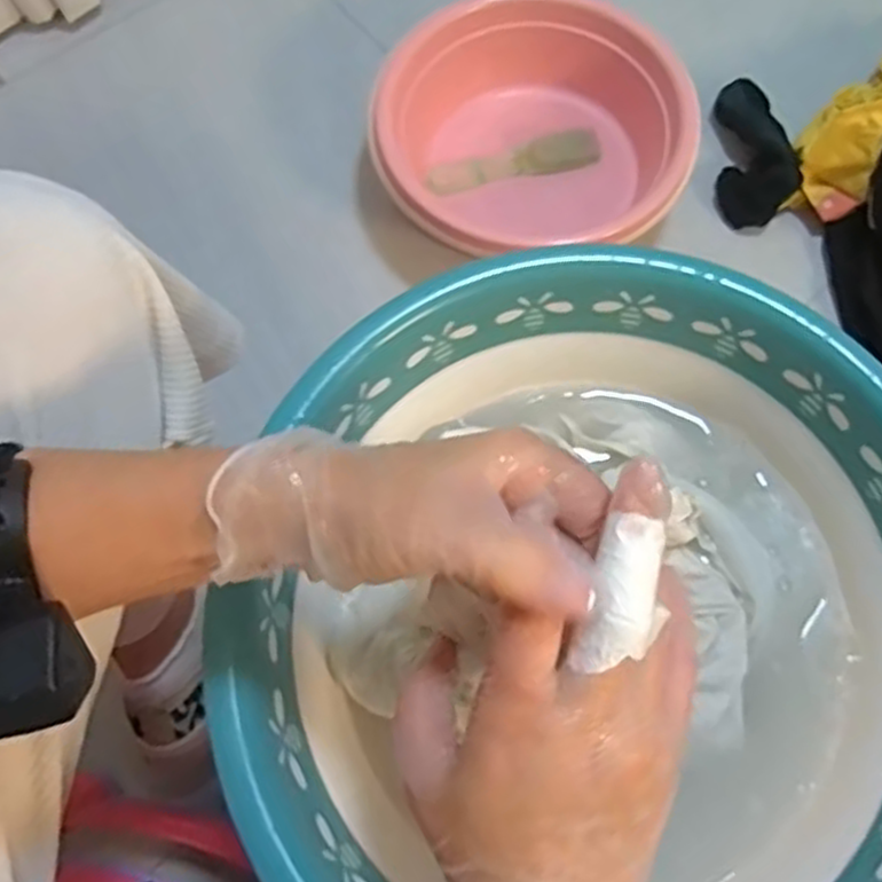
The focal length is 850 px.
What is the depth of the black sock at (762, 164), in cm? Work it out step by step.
Edge pixels: (749, 78), (753, 230)
True size across the line of sight ≈ 16.7 cm
Size in the image = √((753 - 749)² + (230 - 78)²) = 152 px
Depth = focal length · true size / size in the image = 850 · 16.7 / 152 = 93.4 cm
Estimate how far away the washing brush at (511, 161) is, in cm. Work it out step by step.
Edge pixels: (423, 181), (600, 143)
True size across the line of sight ≈ 19.4 cm
Size in the image = √((600 - 423)² + (181 - 143)²) = 181 px
Depth = focal length · true size / size in the image = 850 · 19.4 / 181 = 91.1 cm
